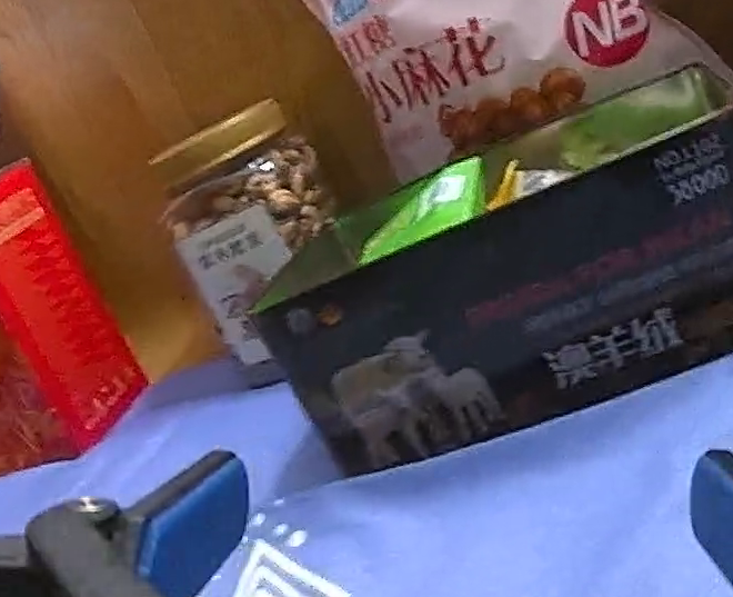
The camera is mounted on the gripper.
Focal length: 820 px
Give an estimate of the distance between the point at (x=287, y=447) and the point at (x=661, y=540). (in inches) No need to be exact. 9in
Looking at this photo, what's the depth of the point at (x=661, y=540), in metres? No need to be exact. 0.21m
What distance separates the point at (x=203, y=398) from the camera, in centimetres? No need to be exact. 53cm
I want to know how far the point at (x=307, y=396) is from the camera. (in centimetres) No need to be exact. 33cm
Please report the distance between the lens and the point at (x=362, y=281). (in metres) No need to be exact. 0.30m
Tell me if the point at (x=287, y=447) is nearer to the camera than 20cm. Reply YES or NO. NO
